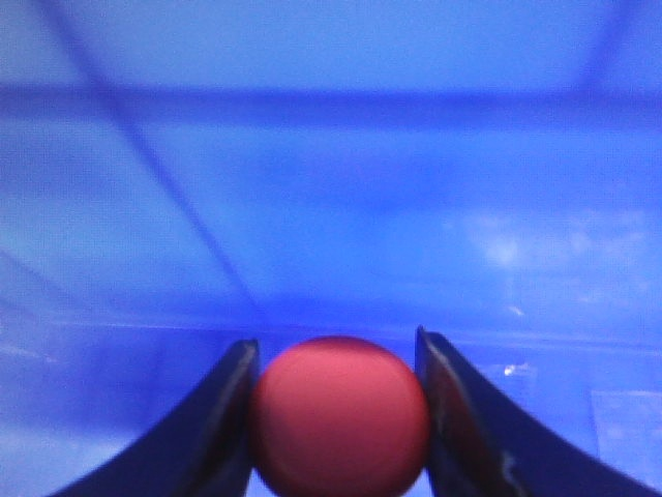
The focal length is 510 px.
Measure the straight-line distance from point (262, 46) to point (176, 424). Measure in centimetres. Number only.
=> 5.9
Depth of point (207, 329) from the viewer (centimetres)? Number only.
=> 19.6
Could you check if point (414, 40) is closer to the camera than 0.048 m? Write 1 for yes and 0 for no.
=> 0
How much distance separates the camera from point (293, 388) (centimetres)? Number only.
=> 10.1
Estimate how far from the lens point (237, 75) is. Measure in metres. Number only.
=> 0.079
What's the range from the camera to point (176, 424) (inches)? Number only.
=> 3.1
